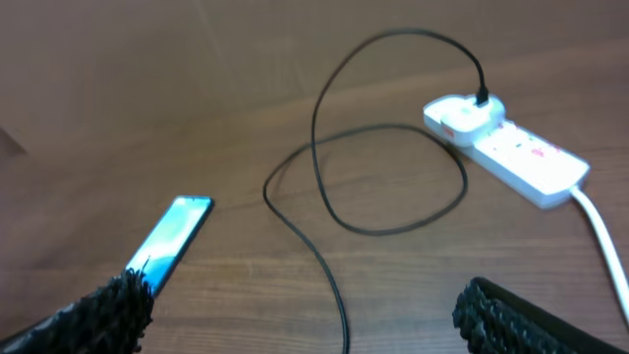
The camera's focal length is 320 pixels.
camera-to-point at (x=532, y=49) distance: 21.0 in
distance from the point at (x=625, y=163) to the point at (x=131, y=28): 30.7 in
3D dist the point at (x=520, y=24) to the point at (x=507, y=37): 1.0 in
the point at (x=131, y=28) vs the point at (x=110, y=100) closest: the point at (x=131, y=28)
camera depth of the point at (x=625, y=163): 13.2 in
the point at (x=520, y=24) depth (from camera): 20.1 in
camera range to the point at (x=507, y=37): 20.8 in
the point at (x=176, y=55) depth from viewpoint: 24.9 in
